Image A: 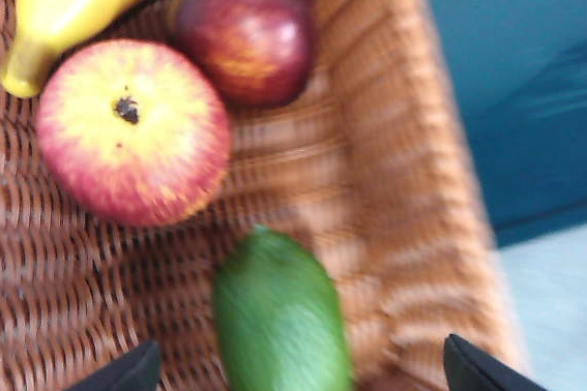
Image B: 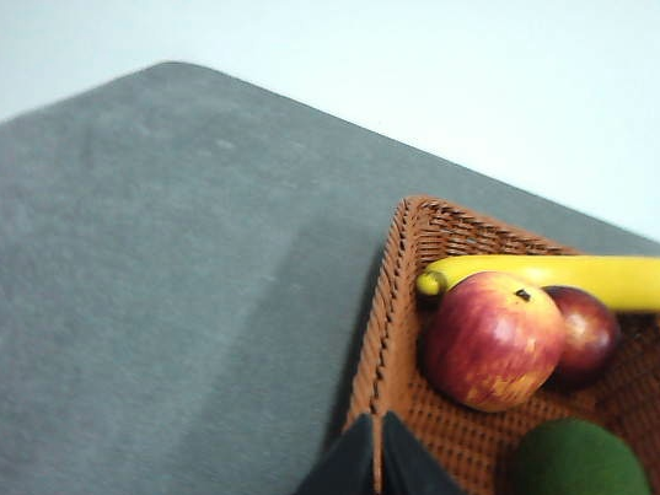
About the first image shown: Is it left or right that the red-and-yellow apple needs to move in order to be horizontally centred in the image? Right.
